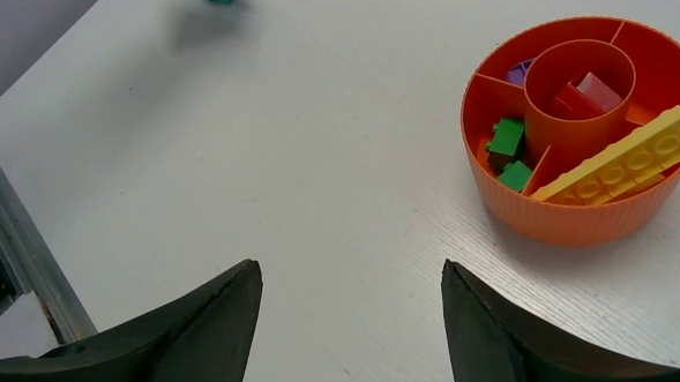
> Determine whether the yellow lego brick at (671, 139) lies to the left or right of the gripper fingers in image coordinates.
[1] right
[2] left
1
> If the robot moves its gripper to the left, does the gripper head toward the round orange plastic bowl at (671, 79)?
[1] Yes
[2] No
2
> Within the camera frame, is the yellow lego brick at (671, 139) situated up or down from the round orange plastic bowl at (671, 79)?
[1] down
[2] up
1
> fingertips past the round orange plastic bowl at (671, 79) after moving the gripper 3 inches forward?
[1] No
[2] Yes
1
